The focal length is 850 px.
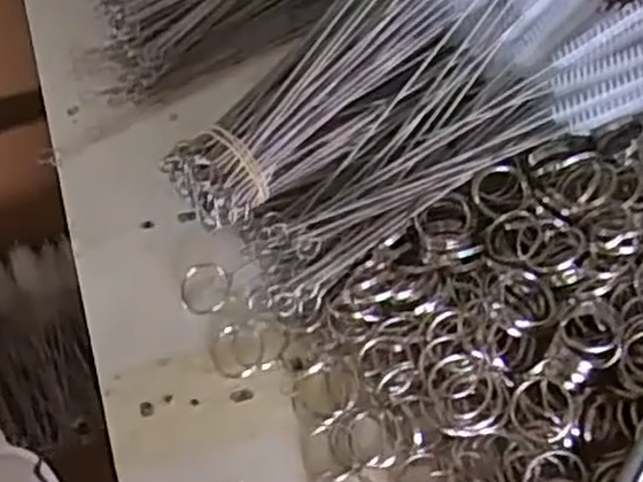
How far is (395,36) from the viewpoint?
39.7cm

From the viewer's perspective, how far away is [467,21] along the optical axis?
39.7 centimetres

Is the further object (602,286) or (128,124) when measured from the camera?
(128,124)

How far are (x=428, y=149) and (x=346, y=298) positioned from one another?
3.08 inches

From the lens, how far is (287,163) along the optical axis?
0.39 m

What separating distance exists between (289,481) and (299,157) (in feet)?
0.47

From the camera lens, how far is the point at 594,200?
1.166 ft

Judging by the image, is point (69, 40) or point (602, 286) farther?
point (69, 40)

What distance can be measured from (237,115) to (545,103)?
0.455ft

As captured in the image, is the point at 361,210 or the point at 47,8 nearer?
the point at 361,210

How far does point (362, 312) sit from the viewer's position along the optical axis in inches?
14.03

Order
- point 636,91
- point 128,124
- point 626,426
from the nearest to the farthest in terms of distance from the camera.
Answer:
point 626,426
point 636,91
point 128,124

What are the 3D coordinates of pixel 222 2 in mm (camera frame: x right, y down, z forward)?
(-54, -130, 458)

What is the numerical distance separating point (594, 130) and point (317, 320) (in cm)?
14.7

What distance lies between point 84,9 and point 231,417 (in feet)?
0.79

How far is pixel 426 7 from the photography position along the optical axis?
15.71 inches

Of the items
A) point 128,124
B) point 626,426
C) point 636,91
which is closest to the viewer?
point 626,426

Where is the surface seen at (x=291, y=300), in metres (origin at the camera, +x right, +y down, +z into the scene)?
(-0.014, 0.026, 0.376)

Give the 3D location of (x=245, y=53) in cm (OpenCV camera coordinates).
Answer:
(-4.2, -10.2, 45.8)

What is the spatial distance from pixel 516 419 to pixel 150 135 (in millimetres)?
228

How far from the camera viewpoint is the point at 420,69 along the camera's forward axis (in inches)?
15.61

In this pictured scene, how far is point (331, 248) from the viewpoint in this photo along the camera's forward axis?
37.8 centimetres

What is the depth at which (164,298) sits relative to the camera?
38.8cm
